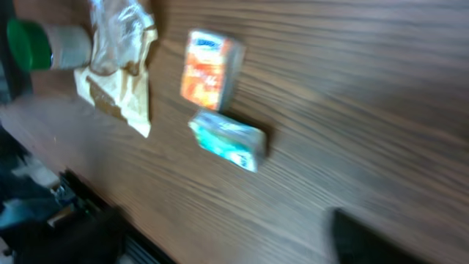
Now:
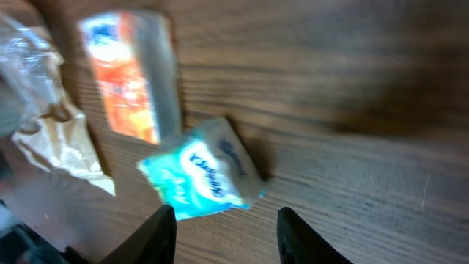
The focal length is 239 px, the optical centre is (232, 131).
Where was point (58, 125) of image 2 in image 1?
[129, 77]
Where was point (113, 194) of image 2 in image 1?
[146, 136]
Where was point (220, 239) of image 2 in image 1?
[222, 181]
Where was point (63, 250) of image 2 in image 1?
[63, 171]
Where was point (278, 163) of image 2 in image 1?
[278, 142]
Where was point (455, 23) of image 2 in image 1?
[371, 104]
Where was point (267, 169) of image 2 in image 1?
[270, 143]
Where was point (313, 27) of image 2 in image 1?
[318, 83]
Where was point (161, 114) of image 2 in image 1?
[223, 97]
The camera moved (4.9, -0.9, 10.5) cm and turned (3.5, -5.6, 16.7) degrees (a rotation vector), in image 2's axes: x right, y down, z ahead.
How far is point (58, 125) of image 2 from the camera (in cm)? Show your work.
Match in image 1: (129, 77)
Lens distortion: small
Without the rotation = (129, 77) rotated by (-3.5, 5.6, -16.7) degrees = (148, 121)
Disparity in x = 148 − 58 = 90 px
Pixels from centre = 148 − 232 = -84 px
Depth = (focal length × move right − pixels from centre × move ahead) ÷ disparity = (239 × 4.9 − (-84) × 10.5) ÷ 90 = (1171.1 − (-882)) ÷ 90 = 2053.1 ÷ 90 = 22.8 cm
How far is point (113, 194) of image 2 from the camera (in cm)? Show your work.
Match in image 1: (146, 136)
Lens distortion: small
Without the rotation = (146, 136) rotated by (-3.5, 5.6, -16.7) degrees = (178, 171)
Disparity in x = 178 − 113 = 65 px
Pixels from centre = 178 − 232 = -54 px
Depth = (focal length × move right − pixels from centre × move ahead) ÷ disparity = (239 × 4.9 − (-54) × 10.5) ÷ 65 = (1171.1 − (-567)) ÷ 65 = 1738.1 ÷ 65 = 26.7 cm
